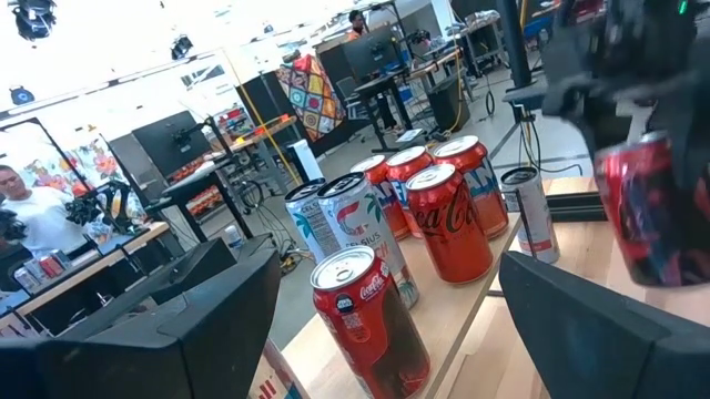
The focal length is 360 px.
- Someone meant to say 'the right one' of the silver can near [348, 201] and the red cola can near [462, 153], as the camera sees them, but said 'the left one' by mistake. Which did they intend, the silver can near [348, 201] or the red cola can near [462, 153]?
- The red cola can.
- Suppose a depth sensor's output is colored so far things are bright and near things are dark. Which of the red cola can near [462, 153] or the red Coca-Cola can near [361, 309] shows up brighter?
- The red cola can.
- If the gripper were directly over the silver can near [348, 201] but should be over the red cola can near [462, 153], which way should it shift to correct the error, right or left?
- Right.
